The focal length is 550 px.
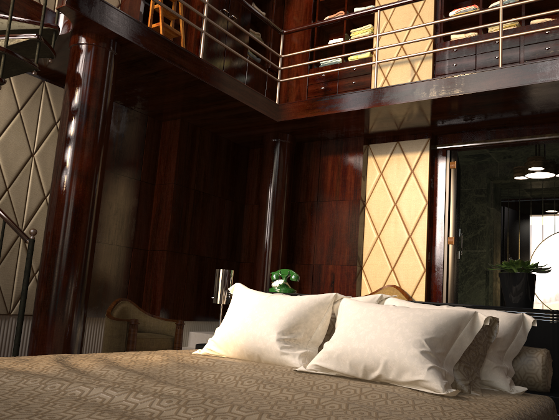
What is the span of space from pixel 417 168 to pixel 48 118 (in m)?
3.10

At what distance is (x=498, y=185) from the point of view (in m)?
6.30

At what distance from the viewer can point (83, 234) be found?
3.37m

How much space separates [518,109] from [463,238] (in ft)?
7.31

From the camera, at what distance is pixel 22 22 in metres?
3.31

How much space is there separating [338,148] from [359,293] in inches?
54.6

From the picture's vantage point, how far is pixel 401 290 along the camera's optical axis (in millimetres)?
4705

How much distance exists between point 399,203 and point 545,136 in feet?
4.28

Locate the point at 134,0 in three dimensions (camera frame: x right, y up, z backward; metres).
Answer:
(-1.25, 1.80, -4.77)

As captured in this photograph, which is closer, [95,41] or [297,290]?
[95,41]

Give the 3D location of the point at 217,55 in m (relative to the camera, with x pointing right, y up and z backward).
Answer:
(-0.59, 1.46, -5.26)

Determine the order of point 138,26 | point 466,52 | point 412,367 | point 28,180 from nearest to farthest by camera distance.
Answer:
point 412,367
point 138,26
point 28,180
point 466,52

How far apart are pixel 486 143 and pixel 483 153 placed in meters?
1.14

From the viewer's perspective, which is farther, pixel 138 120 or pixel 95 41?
pixel 138 120

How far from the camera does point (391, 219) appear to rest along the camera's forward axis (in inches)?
197

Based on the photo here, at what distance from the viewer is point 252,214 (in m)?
5.77

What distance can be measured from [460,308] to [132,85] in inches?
127

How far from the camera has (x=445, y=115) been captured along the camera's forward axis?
178 inches

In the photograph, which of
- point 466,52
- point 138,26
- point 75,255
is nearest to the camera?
point 75,255

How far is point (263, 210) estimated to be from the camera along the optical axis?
5221 millimetres

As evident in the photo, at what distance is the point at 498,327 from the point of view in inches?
74.7

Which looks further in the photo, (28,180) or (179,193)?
(179,193)

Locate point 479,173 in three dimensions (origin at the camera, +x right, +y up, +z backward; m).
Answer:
(2.25, 0.41, -6.22)
